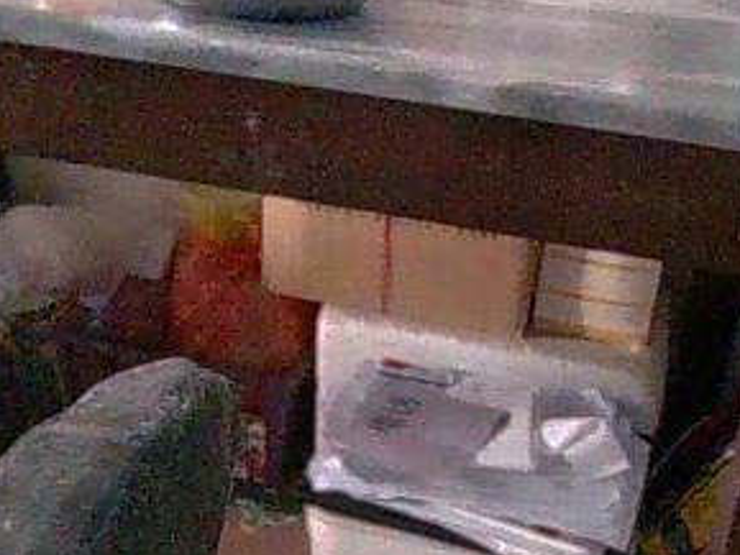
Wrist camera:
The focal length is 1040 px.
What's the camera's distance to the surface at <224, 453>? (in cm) 9.9 cm, roughly.
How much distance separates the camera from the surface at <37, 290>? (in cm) Close to 127.5 cm.
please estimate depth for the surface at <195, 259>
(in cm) About 121.7 cm from the camera.
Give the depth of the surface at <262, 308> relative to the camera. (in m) 1.193 m from the camera.
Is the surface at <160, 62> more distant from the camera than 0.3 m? yes
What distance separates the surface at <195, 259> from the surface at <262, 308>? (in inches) The distance is about 3.9 in.
